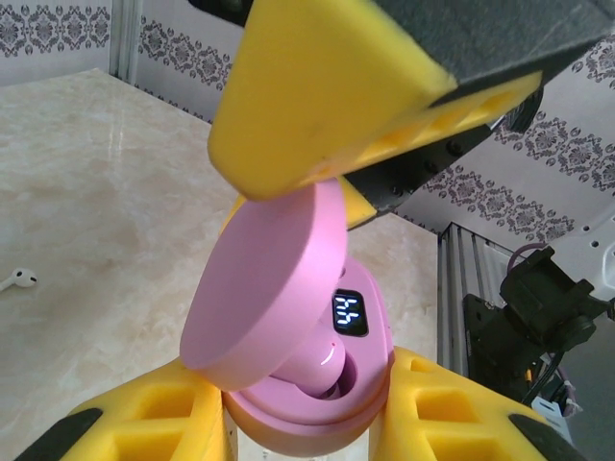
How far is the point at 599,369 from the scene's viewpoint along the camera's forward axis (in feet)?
1.74

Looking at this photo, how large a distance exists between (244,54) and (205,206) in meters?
0.46

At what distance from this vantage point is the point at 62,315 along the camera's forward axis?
319 mm

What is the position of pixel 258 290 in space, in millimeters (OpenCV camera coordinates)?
(-7, 9, 61)

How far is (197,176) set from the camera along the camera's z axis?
551 millimetres

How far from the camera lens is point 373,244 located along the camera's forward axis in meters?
0.57

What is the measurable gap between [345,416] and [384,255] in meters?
0.50

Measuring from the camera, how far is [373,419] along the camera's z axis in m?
0.07

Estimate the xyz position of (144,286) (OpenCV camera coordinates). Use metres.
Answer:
(-0.154, 0.052, 0.372)

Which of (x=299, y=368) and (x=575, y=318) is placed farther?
(x=575, y=318)

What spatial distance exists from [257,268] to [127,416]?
3.2 cm

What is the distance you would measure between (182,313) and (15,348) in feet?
0.42

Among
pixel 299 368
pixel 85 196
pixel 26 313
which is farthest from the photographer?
pixel 85 196

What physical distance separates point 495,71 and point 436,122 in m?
0.02

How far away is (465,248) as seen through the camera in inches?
26.36

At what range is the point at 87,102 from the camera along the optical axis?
1.988 feet

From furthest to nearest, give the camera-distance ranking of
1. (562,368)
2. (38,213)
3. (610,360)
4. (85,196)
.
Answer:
(610,360)
(562,368)
(85,196)
(38,213)

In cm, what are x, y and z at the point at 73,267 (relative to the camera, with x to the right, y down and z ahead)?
(-21.8, 3.2, 35.9)

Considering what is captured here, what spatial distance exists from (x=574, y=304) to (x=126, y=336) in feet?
1.36

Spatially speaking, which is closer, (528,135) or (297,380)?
(297,380)

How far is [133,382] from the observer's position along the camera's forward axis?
7.1 cm

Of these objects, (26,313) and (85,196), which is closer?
(26,313)

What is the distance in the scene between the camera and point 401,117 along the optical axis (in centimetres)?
5.6
